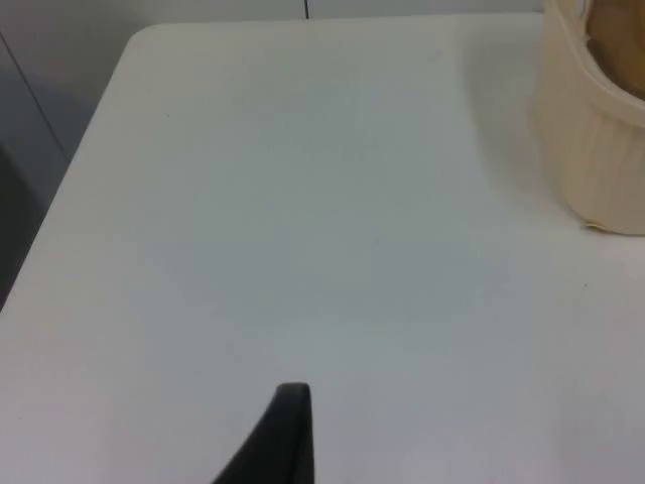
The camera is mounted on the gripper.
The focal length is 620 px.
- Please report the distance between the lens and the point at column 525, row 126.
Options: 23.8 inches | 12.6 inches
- 23.8 inches
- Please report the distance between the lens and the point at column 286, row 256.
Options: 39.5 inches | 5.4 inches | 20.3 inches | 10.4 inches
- 20.3 inches
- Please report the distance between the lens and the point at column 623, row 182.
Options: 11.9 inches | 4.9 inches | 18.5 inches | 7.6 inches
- 18.5 inches
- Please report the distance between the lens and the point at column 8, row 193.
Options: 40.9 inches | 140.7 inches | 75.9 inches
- 40.9 inches
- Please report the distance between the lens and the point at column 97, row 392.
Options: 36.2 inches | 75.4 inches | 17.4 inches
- 17.4 inches
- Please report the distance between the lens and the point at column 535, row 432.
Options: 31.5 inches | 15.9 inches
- 15.9 inches
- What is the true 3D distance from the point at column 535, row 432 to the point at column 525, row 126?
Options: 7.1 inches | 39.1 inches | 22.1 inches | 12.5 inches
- 12.5 inches
